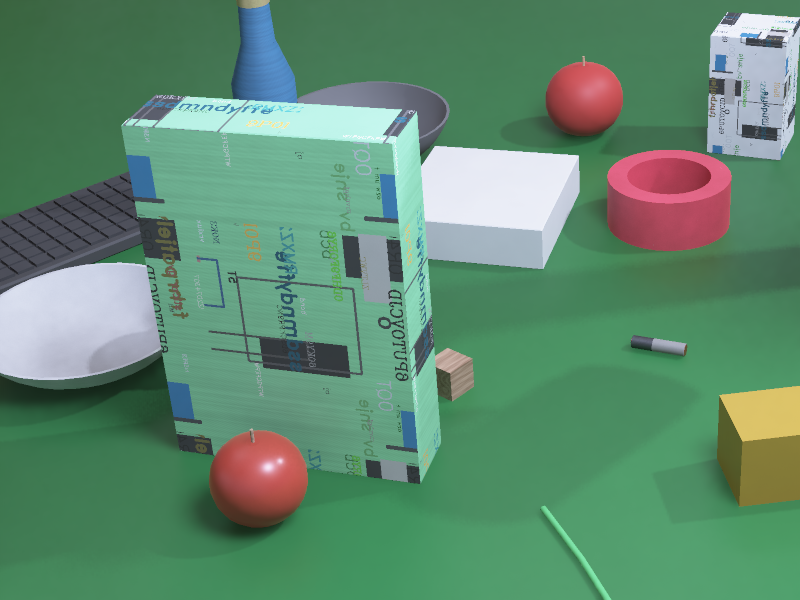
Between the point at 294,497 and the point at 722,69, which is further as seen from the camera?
the point at 722,69

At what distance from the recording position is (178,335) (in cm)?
109.6

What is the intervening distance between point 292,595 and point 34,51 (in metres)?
1.137

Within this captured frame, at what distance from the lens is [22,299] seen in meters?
1.320

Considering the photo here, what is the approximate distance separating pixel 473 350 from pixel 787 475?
0.303 metres

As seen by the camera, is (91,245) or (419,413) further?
(91,245)

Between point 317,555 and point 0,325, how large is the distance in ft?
1.353

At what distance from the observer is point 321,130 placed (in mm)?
985

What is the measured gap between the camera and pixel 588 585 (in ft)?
3.248

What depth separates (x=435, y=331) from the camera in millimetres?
1277

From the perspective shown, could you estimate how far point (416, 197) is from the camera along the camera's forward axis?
1020mm

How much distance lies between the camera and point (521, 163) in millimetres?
1453

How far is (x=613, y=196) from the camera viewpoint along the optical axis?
1381mm

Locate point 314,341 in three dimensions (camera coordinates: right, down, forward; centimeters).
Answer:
(-6.0, 2.9, 106.0)

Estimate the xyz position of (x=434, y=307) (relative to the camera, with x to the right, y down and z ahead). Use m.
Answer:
(0.030, 0.006, 1.311)

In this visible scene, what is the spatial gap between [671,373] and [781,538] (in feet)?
0.692

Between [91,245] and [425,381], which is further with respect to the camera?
[91,245]
